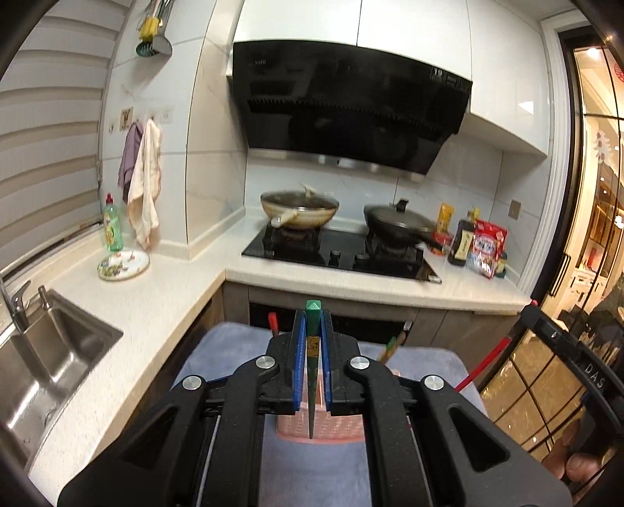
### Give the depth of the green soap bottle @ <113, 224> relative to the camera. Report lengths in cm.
66.9 centimetres

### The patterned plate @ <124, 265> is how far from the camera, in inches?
24.4 inches

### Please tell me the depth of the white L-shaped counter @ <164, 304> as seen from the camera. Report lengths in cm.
51.8 centimetres

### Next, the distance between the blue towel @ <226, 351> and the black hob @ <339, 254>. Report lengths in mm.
522 millimetres

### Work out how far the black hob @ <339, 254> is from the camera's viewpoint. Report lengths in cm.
86.3 centimetres

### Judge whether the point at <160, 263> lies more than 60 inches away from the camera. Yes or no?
no

